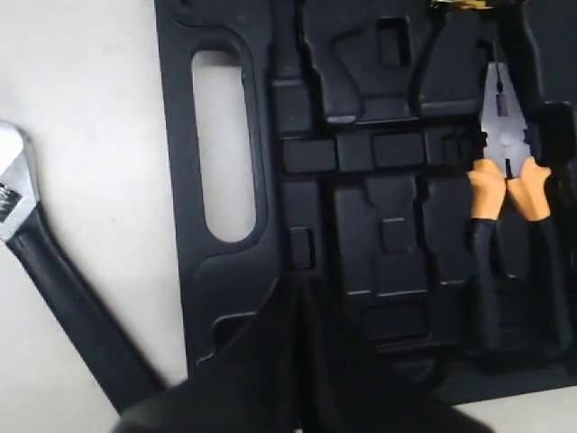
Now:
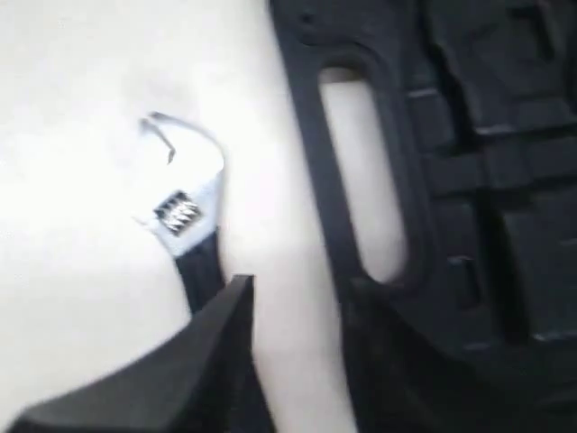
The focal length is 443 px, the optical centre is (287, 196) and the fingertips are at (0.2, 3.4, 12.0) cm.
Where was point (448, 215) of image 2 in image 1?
[295, 191]
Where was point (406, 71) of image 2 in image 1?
[273, 62]
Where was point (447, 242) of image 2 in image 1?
[291, 214]
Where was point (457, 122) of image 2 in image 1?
[314, 111]
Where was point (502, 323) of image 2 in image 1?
[325, 283]
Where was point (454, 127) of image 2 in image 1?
[312, 116]
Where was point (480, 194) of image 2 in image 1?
[323, 175]
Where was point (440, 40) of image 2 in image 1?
[307, 36]
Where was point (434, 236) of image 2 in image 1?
[277, 207]
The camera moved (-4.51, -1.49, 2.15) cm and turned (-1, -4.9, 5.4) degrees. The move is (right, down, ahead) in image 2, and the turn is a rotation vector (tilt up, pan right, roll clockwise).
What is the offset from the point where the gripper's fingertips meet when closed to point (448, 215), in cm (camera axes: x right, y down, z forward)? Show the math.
Same point in image 1: (295, 191)
Lens distortion: small
Corrected for the turn = (295, 191) rotated by (1, 4.9, -5.4) degrees = (332, 181)
Disparity in x = 332 - 448 = -116 px
Pixels from centre = 332 - 287 = 45 px
Depth = (focal length * move right - pixels from centre * move ahead) / disparity = (443 * (-4.51) - 45 * 2.15) / (-116) = (-1997.93 - 96.75) / (-116) = -2094.68 / (-116) = 18.1 cm
Right of the camera = (x - centre x) * depth / focal length = (448 - 287) * 18.1 / 443 = 6.6 cm
Down from the camera = (y - centre y) * depth / focal length = (215 - 196) * 18.1 / 443 = 0.8 cm
Offset = (right, down, depth) - fingertips = (6.6, 0.8, 18.1) - (0.2, 3.4, 12.0) = (6.4, -2.6, 6.1) cm
Would closing now pinch that exact spot? no
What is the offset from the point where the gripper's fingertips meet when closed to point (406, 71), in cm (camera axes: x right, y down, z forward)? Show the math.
Same point in image 1: (273, 62)
Lens distortion: small
Corrected for the turn = (273, 62) rotated by (1, 4.9, -5.4) degrees = (298, 54)
Disparity in x = 298 - 406 = -108 px
Pixels from centre = 298 - 287 = 11 px
Depth = (focal length * move right - pixels from centre * move ahead) / disparity = (443 * (-4.51) - 11 * 2.15) / (-108) = (-1997.93 - 23.65) / (-108) = -2021.58 / (-108) = 18.7 cm
Right of the camera = (x - centre x) * depth / focal length = (406 - 287) * 18.7 / 443 = 5.0 cm
Down from the camera = (y - centre y) * depth / focal length = (71 - 196) * 18.7 / 443 = -5.3 cm
Offset = (right, down, depth) - fingertips = (5.0, -5.3, 18.7) - (0.2, 3.4, 12.0) = (4.8, -8.7, 6.7) cm
Would closing now pinch that exact spot? no
